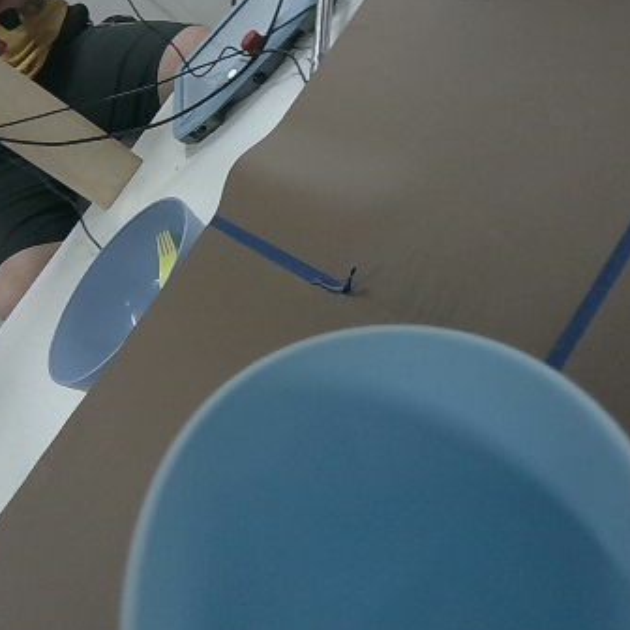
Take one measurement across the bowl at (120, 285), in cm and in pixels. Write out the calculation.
Actual size ≈ 19.6 cm
Edge pixels: (54, 380), (179, 199)
Apparent size = √((179 - 54)² + (380 - 199)²) = 220 px
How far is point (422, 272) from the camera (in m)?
0.466
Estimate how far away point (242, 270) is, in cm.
61.8
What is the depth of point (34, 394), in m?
1.054
